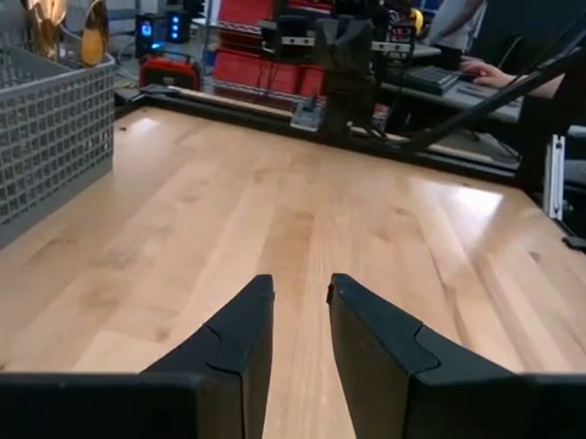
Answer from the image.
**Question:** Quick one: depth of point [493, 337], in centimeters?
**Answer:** 35.4 centimeters

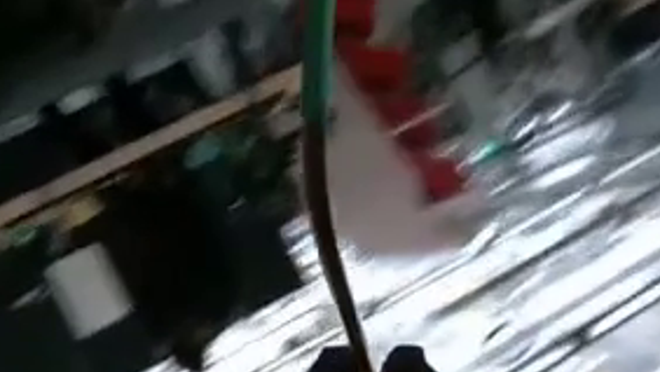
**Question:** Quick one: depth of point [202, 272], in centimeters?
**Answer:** 266.0 centimeters

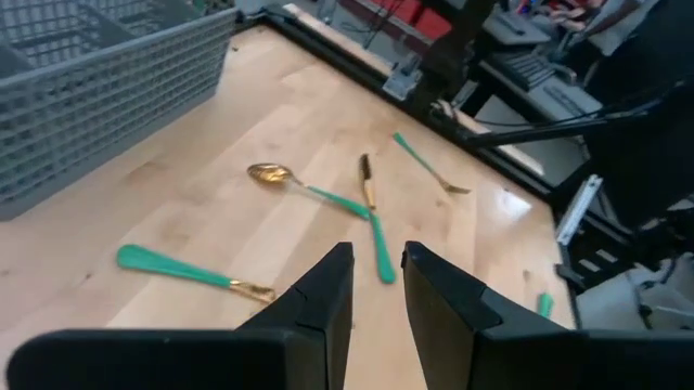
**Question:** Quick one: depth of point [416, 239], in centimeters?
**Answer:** 48.9 centimeters

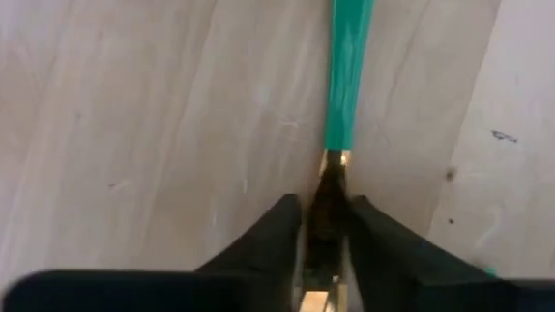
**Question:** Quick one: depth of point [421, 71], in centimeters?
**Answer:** 9.3 centimeters

